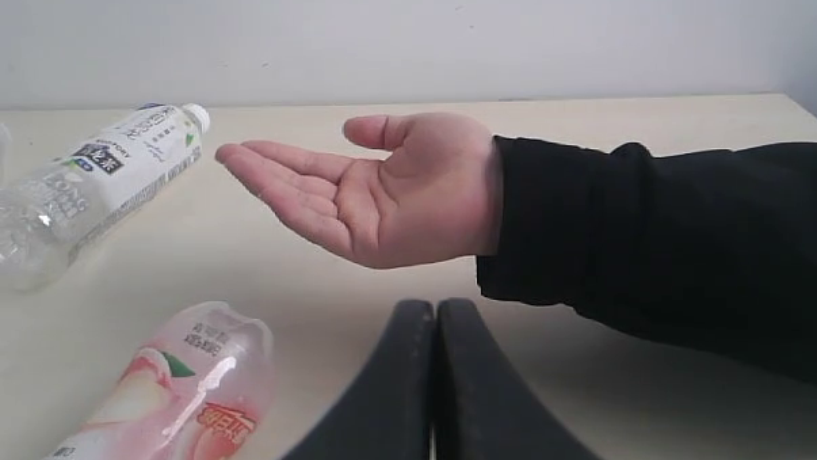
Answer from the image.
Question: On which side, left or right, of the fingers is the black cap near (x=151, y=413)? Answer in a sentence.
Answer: Relative to my fingers, the black cap near (x=151, y=413) is on my left.

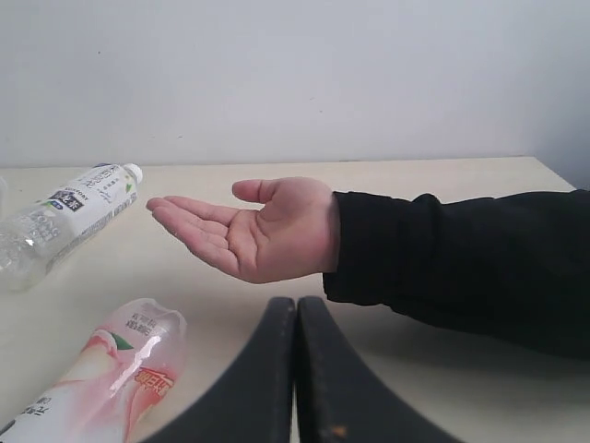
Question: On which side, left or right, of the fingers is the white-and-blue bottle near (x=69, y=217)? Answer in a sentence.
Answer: Relative to my fingers, the white-and-blue bottle near (x=69, y=217) is on my left.

